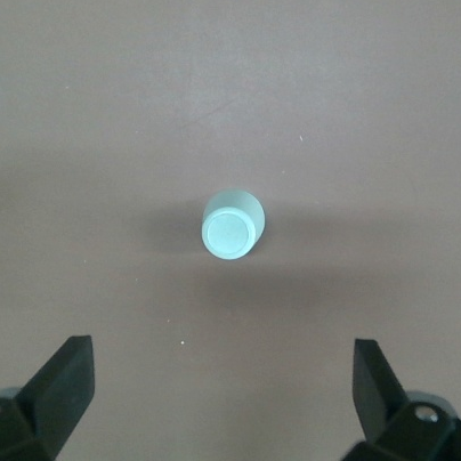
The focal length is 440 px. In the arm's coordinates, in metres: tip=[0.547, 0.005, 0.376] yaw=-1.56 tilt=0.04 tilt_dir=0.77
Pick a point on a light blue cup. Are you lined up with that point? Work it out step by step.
Light blue cup: pixel (233, 227)
Where the gripper would land: (252, 220)
Error right in the picture ≈ -0.019 m
Error up in the picture ≈ -0.007 m
Picture right, in the arm's axes = (cos(yaw), sin(yaw)) = (cos(-1.56), sin(-1.56)) = (0.011, -1.000)
Picture up, in the arm's axes = (-sin(yaw), cos(yaw)) = (1.000, 0.011)
Move = error right * picture right + error up * picture up = -0.019 * (0.011, -1.000) + (-0.007) * (1.000, 0.011) = (-0.007, 0.019) m
Goal = tip + move = (0.547, 0.005) + (-0.007, 0.019) = (0.540, 0.024) m
Distance to move = sqrt((-0.007)^2 + 0.019^2) = 0.02025 m
Lined up (within 0.02 m)? 0.02025 >= 0.02, so no
